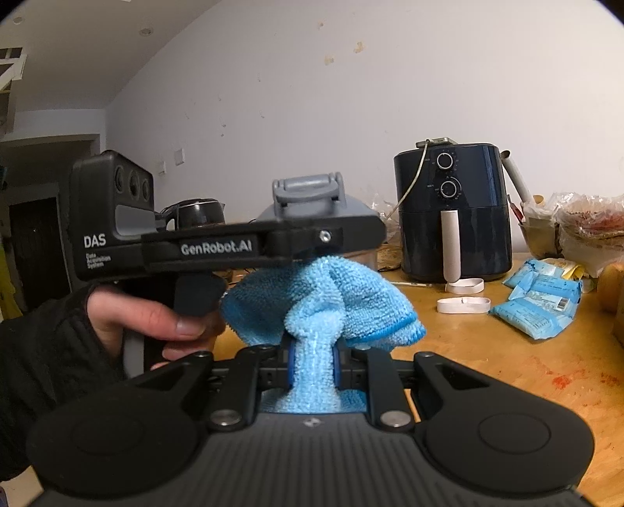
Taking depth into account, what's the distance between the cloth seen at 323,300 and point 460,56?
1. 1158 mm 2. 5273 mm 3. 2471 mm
1. 1158 mm
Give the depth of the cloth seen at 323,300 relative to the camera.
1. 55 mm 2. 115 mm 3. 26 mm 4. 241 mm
2. 115 mm
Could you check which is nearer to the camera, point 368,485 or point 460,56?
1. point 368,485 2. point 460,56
1. point 368,485
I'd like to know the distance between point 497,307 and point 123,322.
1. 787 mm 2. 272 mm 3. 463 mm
3. 463 mm
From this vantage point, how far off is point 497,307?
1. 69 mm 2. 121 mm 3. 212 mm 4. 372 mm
4. 372 mm
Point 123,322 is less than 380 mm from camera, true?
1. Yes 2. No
1. Yes
